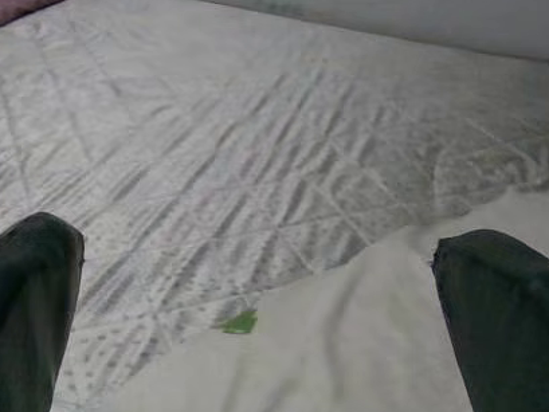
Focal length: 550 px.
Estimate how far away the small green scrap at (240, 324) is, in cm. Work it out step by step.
Real span: about 2.7 cm
Opposite edges: (227, 332), (256, 315)
Span in the image = sqrt((256 - 227)^2 + (332 - 315)^2) = 34 px
Depth = focal length * real span / span in the image = 550 * 2.7 / 34 = 43.7 cm
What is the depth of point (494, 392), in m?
0.09
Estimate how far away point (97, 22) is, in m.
1.27
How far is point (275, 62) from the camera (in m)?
1.13
